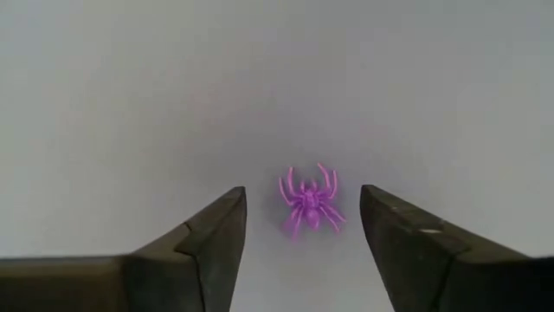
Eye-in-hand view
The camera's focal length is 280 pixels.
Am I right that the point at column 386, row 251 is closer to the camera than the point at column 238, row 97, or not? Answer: Yes
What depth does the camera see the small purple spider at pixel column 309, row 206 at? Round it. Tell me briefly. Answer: Approximately 12 centimeters.
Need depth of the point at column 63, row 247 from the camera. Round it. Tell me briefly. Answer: 12 centimeters, roughly.
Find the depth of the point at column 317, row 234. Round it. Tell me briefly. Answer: 12 centimeters or so.
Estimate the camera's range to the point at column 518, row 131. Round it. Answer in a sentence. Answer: That's 12 centimeters.
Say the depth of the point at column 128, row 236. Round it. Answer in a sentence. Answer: That's 12 centimeters.
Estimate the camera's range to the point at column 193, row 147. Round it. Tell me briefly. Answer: Approximately 12 centimeters.
